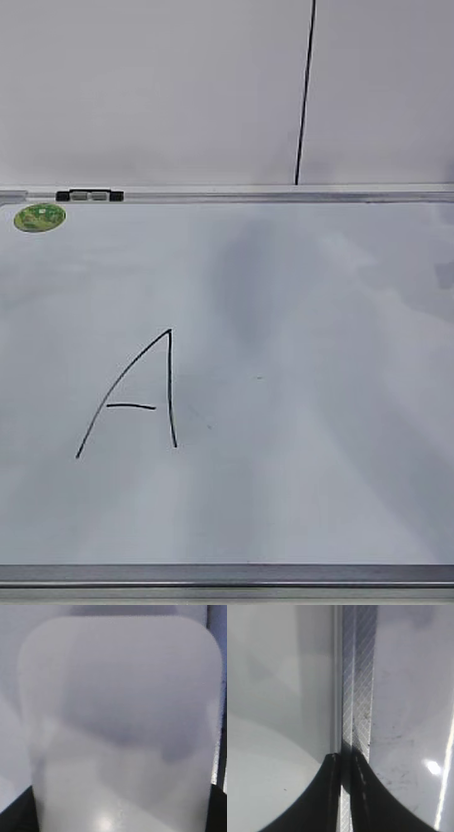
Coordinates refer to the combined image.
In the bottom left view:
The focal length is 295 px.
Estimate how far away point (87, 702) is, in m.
0.092
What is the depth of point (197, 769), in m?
0.099
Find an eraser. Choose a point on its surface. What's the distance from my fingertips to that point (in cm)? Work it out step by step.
Where the fingertips would meet: at (122, 800), depth ≈ 12.1 cm
Eraser: at (125, 743), depth ≈ 9.6 cm
Forward = object depth - fingertip depth = 9.6 - 12.1 = -2.5 cm
Right of the fingertips ≈ 0.1 cm
Down from the fingertips ≈ -2.4 cm
Distance = sqrt(forward^2 + right^2 + down^2) = sqrt((-2.5)^2 + 0.1^2 + (-2.4)^2) = 3.5 cm
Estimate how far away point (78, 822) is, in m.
0.106
